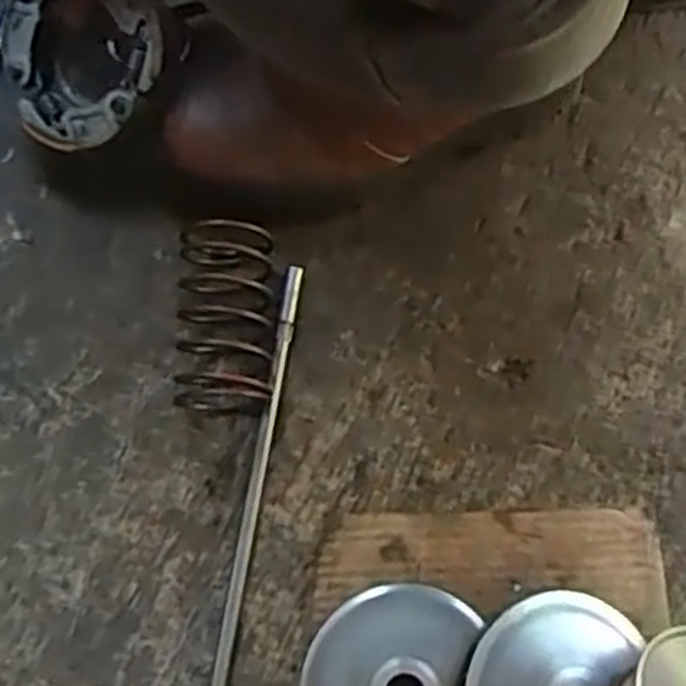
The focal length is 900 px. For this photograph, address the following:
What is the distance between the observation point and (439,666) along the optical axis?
50.4 cm

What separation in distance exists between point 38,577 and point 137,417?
10.7 centimetres

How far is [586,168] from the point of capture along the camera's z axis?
59.9cm

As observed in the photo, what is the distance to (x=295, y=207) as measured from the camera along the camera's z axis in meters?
0.585

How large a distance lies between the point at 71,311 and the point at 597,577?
1.192 ft

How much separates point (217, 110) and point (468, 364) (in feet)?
0.730

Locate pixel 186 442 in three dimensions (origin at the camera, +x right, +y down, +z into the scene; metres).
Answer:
(-0.095, 0.059, 0.564)

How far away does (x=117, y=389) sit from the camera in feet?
1.891

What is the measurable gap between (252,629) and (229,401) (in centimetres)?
13.2

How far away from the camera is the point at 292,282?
578 millimetres

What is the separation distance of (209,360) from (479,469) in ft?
0.594

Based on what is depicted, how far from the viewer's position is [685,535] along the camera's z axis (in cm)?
54.0

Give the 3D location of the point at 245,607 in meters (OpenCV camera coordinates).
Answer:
(-0.056, 0.152, 0.538)

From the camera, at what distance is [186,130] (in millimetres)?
551

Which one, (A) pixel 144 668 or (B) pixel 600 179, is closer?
(A) pixel 144 668

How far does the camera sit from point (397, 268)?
0.588 m

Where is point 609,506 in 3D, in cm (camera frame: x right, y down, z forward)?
(16.1, 9.7, 54.6)

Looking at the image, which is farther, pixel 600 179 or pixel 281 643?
pixel 600 179

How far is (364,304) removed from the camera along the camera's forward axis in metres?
0.582

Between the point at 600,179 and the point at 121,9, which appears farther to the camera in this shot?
the point at 600,179

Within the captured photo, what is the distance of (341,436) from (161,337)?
5.18 inches
